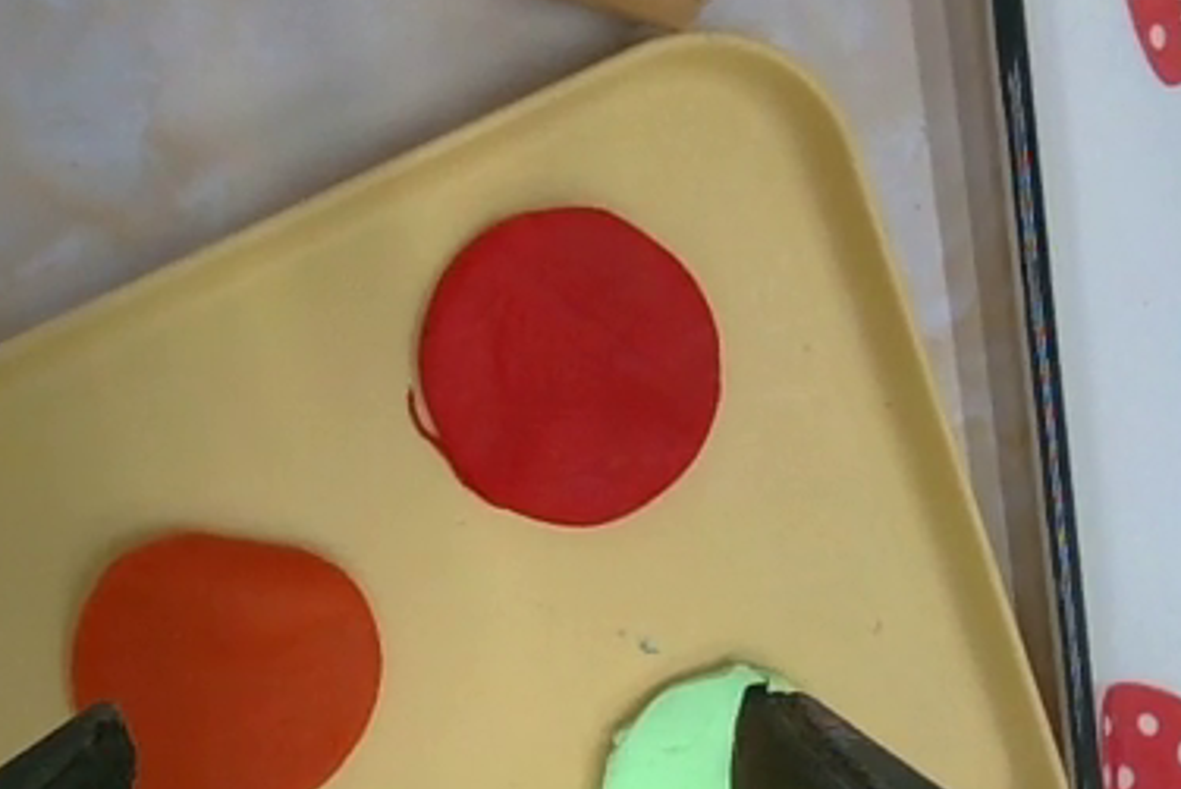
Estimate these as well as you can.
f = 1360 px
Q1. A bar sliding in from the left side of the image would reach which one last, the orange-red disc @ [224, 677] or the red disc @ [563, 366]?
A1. the red disc

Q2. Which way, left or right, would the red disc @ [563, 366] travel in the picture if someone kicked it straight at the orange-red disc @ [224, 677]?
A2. left

